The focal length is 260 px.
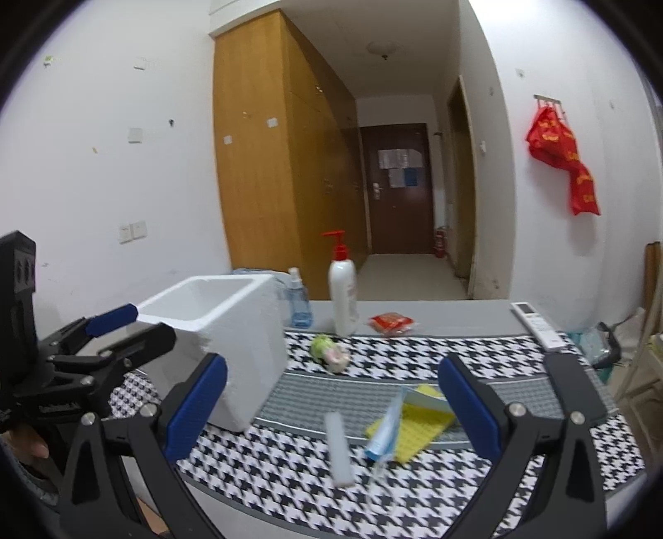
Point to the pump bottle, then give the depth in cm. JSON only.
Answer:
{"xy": [343, 290], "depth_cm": 45.2}

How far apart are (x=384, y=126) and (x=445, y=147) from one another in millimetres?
1093

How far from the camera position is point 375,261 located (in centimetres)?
365.6

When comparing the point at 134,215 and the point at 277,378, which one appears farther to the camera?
the point at 134,215

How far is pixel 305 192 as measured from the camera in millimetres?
1635

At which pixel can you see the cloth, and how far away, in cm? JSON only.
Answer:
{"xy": [419, 430], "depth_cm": 24.7}

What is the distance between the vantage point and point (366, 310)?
0.583 metres

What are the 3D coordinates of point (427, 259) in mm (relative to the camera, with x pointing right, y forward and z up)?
(1376, 3477, 323)

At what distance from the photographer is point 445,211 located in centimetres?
335.5

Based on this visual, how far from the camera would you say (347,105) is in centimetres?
276.9

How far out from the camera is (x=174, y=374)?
26.3 centimetres

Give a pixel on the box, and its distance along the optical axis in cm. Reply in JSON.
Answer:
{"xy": [232, 331], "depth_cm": 27.1}

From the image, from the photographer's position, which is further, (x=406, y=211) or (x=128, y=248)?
(x=406, y=211)

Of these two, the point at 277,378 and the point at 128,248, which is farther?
the point at 128,248

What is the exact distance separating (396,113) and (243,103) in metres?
2.780

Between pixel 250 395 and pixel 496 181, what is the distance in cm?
168.5

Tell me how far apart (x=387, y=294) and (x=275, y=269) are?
124.5 centimetres

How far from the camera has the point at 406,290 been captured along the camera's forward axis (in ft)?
8.316

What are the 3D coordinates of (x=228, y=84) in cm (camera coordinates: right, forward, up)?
(-73.7, 128.9, 140.6)

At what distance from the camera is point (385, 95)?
3095mm
